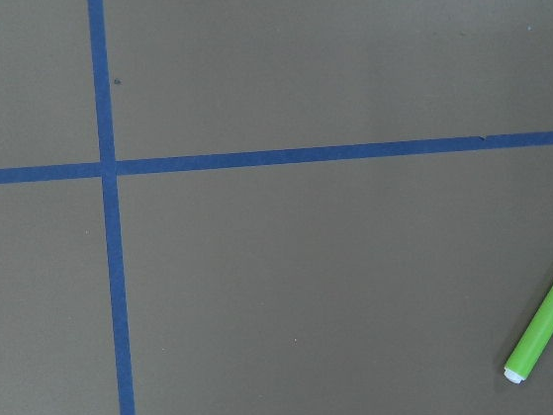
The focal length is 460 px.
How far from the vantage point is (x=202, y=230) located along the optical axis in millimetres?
322

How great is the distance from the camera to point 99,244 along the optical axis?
1.036 feet

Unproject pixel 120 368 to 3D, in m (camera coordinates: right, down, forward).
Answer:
(-0.108, 0.111, 0.315)

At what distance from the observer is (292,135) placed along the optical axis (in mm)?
329

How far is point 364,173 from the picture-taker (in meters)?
0.333

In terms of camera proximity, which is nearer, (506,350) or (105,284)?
(105,284)

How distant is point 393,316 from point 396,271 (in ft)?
0.108

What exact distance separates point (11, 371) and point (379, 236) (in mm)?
272

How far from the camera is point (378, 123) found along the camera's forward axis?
1.097ft

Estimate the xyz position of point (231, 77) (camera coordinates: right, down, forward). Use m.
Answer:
(-0.031, -0.092, 0.326)

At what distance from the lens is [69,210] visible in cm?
31.4

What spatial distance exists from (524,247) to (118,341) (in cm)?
30.2

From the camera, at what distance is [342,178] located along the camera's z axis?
331mm

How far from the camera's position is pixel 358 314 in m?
0.330

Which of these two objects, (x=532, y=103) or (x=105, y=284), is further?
(x=532, y=103)

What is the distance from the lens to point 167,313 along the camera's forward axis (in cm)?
31.9

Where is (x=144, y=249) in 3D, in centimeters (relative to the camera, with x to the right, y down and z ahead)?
(-9.1, 2.9, 31.8)

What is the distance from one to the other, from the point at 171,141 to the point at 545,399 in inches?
13.16

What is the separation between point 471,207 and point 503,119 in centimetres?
7.0

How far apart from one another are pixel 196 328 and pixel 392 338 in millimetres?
141
